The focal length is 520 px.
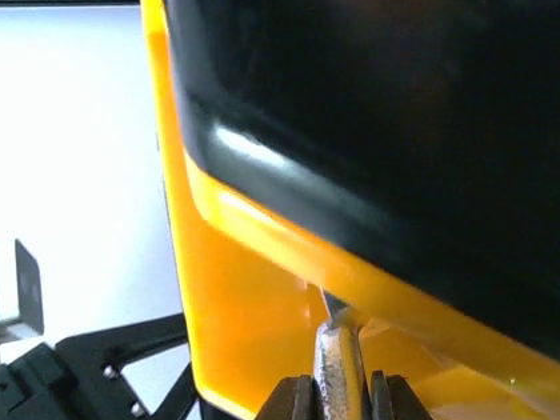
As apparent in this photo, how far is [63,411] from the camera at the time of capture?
22.2 centimetres

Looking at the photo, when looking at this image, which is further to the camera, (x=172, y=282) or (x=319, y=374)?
(x=172, y=282)

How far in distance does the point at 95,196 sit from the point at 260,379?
505mm

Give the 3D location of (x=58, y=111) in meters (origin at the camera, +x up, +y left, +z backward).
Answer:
(0.109, 0.243, -0.600)

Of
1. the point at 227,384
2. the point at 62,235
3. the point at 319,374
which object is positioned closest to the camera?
the point at 319,374

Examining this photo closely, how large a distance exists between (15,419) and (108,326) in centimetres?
39.5

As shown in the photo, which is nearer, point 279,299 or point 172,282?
point 279,299

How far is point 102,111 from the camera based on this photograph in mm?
610

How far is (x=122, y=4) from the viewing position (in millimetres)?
614

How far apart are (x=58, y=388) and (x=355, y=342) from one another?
183 mm

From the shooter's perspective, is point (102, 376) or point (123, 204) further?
point (123, 204)

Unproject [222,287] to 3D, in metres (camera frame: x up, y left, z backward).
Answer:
(-0.022, 0.016, -0.152)

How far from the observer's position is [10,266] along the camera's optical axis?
10.16 inches

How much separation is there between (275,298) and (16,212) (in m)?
0.515

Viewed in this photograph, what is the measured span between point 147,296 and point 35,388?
0.388 metres

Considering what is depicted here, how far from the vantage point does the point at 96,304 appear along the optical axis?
0.598 metres

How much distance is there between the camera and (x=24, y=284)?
263 millimetres

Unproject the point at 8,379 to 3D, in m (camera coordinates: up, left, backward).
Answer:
(-0.070, 0.112, -0.224)

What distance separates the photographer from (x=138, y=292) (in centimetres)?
60.7

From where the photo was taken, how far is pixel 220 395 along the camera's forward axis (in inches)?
5.62

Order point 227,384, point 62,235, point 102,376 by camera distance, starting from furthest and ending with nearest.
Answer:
point 62,235
point 102,376
point 227,384

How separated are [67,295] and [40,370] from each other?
0.385 metres

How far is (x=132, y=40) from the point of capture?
2.040 feet
